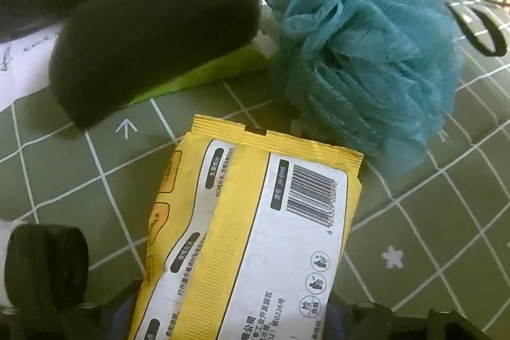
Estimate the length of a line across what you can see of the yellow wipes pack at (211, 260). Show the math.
True size ≈ 6.6 cm
Edges: (147, 246), (330, 288)
Apparent size = sqrt((330 - 147)^2 + (288 - 246)^2) = 188 px
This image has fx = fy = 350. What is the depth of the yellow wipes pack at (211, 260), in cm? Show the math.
Distance = focal length * true size / apparent size = 350 * 6.6 / 188 = 12.3 cm
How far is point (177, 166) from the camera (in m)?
0.140
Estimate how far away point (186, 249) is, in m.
0.117
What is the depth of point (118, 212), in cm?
18.1
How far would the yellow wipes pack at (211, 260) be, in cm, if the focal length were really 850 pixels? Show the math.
Distance = focal length * true size / apparent size = 850 * 6.6 / 188 = 29.8 cm
